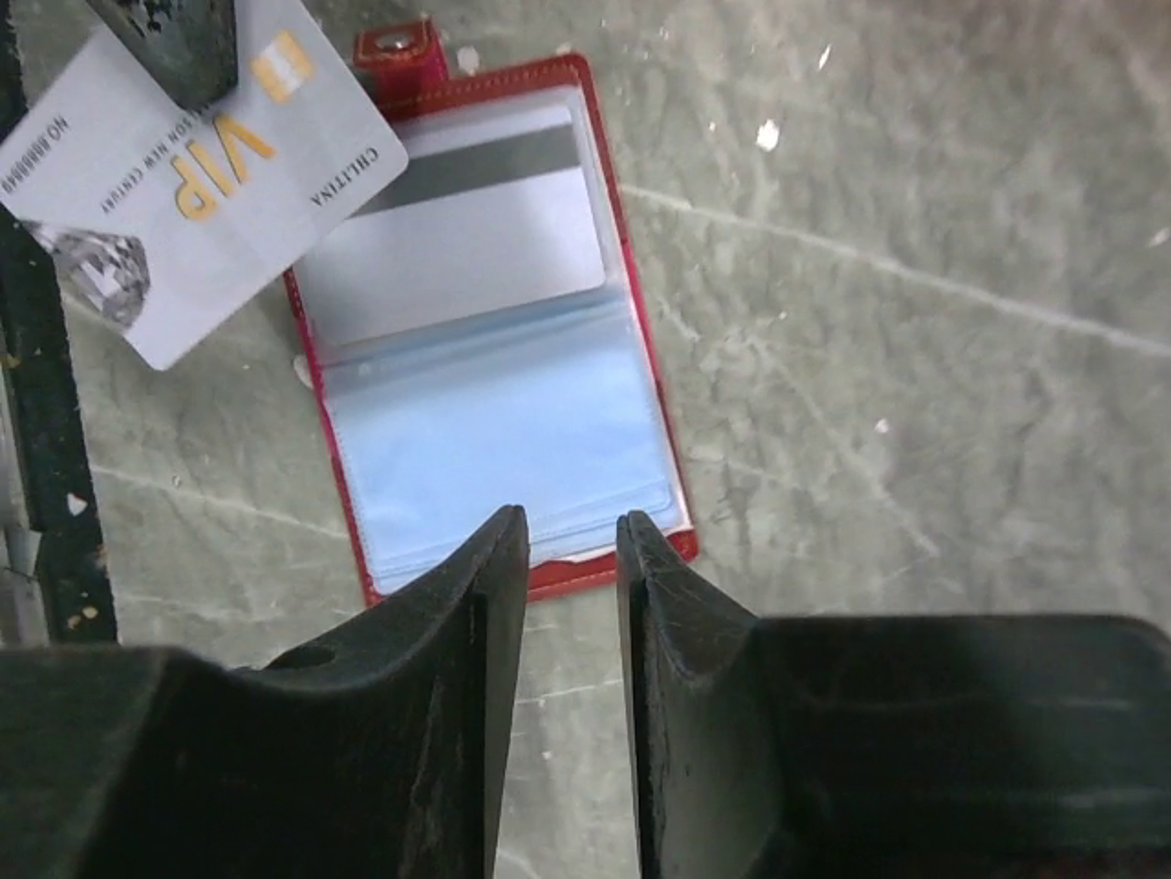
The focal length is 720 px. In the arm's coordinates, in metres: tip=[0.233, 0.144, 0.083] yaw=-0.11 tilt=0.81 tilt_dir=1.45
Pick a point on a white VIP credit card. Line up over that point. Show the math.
White VIP credit card: pixel (183, 174)
Going straight down, the gripper lands at: (586, 474)
Gap right in the image ≈ -0.082 m
Gap up in the image ≈ 0.068 m
Image right, in the arm's axes = (cos(yaw), sin(yaw)) = (cos(-0.11), sin(-0.11)) = (0.994, -0.110)
Image up, in the arm's axes = (-sin(yaw), cos(yaw)) = (0.110, 0.994)
Move = gap right * image right + gap up * image up = -0.082 * (0.994, -0.110) + 0.068 * (0.110, 0.994) = (-0.074, 0.077) m
Goal = tip + move = (0.233, 0.144) + (-0.074, 0.077) = (0.159, 0.221) m
Distance to move = sqrt((-0.074)^2 + 0.077^2) = 0.107 m
Lined up to begin with (within 0.02 m)? 0.107 >= 0.02, so no
